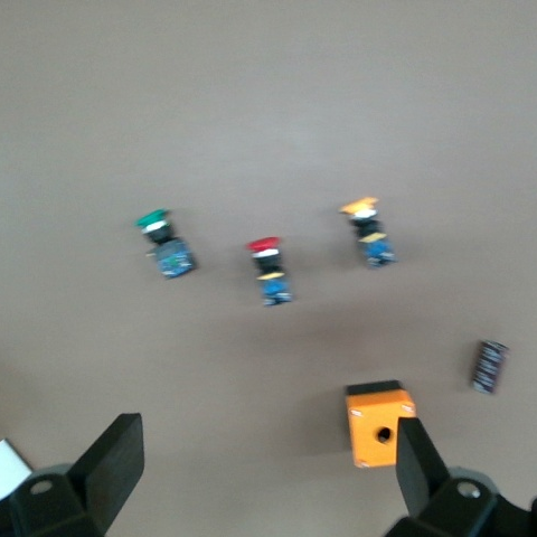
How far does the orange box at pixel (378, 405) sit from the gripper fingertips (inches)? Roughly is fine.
around 15 inches
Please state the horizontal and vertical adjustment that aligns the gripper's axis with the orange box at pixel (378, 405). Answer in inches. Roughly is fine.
4 inches to the right, 5 inches down
